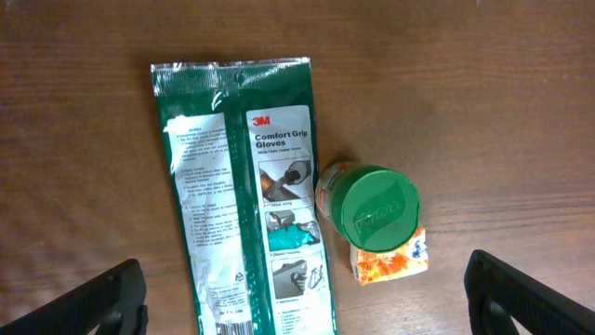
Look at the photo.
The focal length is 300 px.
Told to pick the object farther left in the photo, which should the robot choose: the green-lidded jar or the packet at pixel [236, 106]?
the packet
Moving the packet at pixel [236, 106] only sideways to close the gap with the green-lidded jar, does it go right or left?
right
